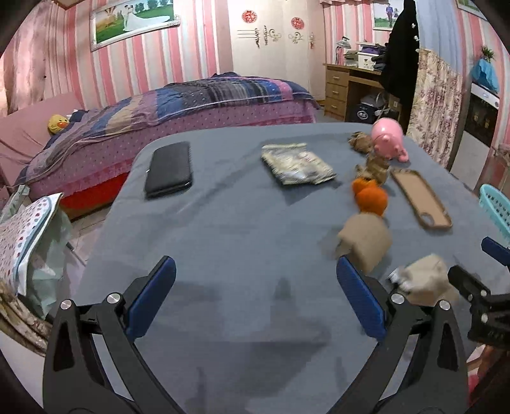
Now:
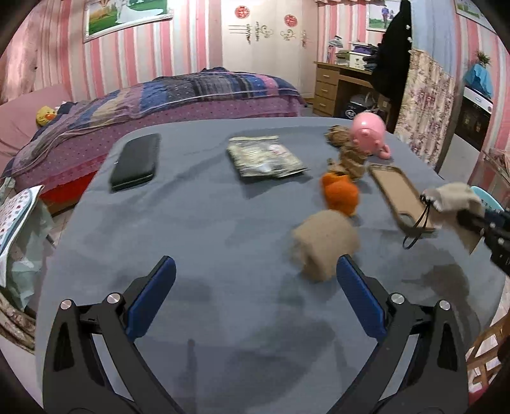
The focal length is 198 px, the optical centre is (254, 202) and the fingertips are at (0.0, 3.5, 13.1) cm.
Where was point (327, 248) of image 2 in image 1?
[369, 247]
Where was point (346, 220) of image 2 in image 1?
[380, 222]
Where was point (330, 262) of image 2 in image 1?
[372, 261]
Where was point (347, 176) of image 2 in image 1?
[374, 181]
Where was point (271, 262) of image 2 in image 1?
[318, 263]
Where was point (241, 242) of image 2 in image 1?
[287, 246]
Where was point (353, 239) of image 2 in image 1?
[386, 239]
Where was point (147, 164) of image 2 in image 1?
[181, 172]
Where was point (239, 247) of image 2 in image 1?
[288, 250]
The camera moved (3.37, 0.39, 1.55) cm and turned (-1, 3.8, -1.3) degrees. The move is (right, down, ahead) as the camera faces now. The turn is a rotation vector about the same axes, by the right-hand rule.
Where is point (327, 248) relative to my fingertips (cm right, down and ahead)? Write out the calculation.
In image 1: (369, 247)
Lens distortion: too large to triangulate
Estimated depth ~ 14.4 cm
Right of the camera ~ 5.7 cm
Down from the camera ~ 3.6 cm
Offset = (right, down, depth) - fingertips = (5.7, 3.6, 14.4) - (0.0, 3.5, 13.1) = (5.7, 0.1, 1.3) cm
Between the fingers? no
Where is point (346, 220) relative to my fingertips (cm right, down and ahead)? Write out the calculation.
In image 1: (380, 222)
Lens distortion: too large to triangulate
Estimated depth ~ 16.5 cm
Right of the camera ~ 8.3 cm
Down from the camera ~ 1.6 cm
Offset = (right, down, depth) - fingertips = (8.3, 1.6, 16.5) - (0.0, 3.5, 13.1) = (8.3, -1.9, 3.4) cm
Between the fingers? no
